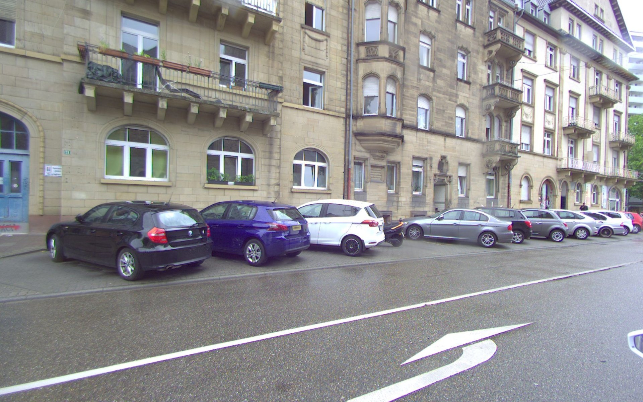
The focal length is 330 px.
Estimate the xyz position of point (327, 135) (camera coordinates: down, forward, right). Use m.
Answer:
(-3.18, 16.16, 0.16)

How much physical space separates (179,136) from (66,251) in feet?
20.2

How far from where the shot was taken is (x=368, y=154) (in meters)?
17.5

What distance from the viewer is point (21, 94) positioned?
10.2 meters

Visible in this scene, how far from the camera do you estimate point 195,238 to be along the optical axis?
674cm

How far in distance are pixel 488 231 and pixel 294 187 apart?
8.31 meters

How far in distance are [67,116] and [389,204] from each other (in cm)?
1453

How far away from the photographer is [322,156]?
16443mm

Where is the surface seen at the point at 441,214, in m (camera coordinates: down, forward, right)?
(0.44, 13.39, 4.76)

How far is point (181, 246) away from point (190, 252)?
0.24 metres

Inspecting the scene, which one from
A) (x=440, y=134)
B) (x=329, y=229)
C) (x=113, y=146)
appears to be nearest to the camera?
(x=329, y=229)

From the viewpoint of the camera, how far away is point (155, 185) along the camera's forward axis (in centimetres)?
1186

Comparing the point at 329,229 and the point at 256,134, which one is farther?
the point at 256,134

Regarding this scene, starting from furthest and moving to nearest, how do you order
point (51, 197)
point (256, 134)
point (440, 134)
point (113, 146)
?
1. point (440, 134)
2. point (256, 134)
3. point (113, 146)
4. point (51, 197)

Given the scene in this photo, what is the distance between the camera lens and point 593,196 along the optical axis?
33.2 m

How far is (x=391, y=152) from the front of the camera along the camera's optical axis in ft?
60.4

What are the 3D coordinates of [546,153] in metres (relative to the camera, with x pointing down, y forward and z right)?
(-3.99, 27.45, 18.53)

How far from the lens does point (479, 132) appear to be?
22771 millimetres

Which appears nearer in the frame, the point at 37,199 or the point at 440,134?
the point at 37,199

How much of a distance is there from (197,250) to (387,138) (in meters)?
12.6

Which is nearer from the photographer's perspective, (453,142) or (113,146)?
(113,146)

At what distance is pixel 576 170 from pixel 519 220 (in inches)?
901

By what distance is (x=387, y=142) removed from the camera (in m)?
17.2
